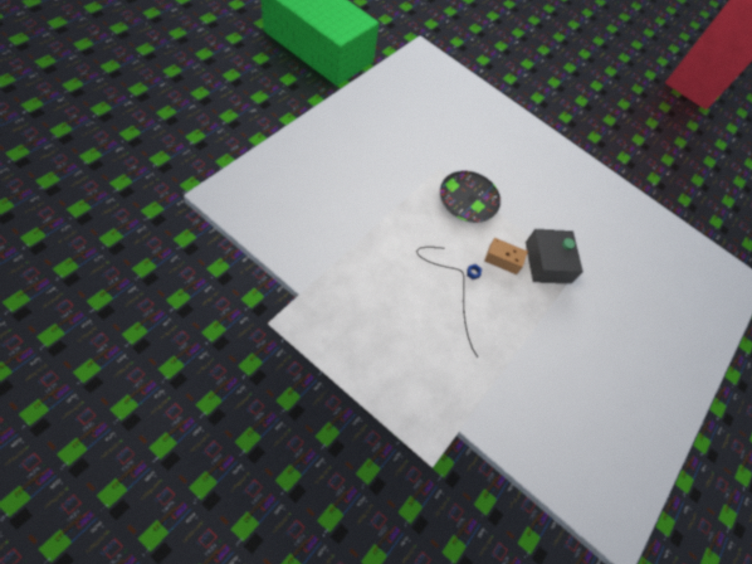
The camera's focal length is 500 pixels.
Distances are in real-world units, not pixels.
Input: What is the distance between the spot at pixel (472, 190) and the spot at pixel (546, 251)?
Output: 25 cm
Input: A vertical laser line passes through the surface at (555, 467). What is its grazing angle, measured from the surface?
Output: 90 deg
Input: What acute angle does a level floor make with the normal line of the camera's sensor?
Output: 61 deg
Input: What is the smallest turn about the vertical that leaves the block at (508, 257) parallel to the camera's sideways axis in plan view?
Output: 22 deg
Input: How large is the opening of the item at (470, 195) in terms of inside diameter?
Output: 15 cm
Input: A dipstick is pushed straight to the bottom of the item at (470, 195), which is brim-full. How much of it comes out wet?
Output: 2 cm
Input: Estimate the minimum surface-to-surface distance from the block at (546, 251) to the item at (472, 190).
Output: 10 cm
